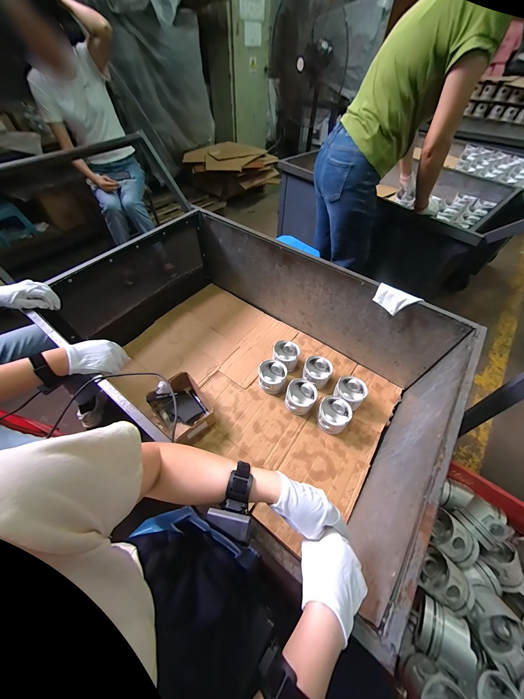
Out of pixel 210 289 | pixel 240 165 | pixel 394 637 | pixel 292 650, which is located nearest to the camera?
pixel 292 650

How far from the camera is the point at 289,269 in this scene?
91.5cm

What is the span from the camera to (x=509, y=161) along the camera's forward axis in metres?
1.539

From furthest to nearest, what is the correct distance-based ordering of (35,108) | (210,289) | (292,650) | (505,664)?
(35,108), (210,289), (505,664), (292,650)

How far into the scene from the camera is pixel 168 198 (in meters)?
2.247

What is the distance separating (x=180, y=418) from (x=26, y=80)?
1.680 metres

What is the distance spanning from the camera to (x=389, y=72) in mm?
735

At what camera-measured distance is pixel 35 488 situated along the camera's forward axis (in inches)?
5.50

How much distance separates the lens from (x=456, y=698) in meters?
0.523

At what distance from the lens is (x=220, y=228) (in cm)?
98.7

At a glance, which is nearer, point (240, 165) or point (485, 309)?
point (485, 309)

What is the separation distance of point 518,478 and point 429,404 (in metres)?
1.188

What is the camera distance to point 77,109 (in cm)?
124.4

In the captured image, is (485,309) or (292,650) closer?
(292,650)

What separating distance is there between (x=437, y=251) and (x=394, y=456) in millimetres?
956

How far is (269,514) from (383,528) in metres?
0.332

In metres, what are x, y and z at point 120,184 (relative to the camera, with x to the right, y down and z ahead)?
(-0.808, -0.943, 1.352)

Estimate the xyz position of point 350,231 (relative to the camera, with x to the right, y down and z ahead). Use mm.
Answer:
(375, -498, 1001)

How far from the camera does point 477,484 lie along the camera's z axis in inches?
31.29

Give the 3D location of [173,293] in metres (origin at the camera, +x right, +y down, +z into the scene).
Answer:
(-0.427, -0.271, 1.140)

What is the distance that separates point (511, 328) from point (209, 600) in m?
2.204

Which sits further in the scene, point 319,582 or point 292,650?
point 319,582

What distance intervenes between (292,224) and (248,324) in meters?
0.930
